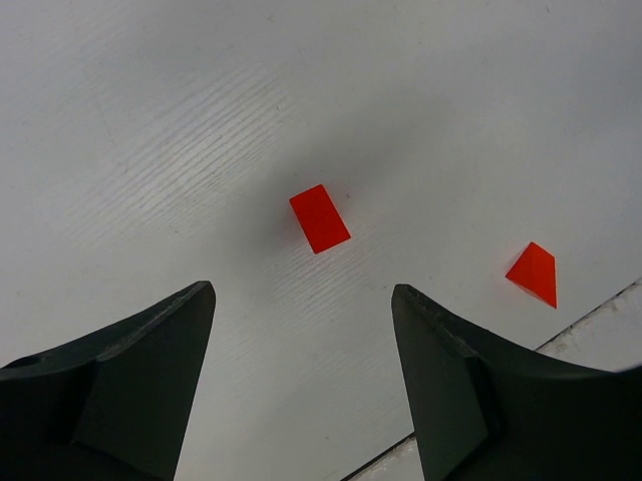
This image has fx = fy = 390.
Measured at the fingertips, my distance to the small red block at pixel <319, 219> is 108 millimeters.
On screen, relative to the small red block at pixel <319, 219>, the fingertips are lower.
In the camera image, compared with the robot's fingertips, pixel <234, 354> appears lower.
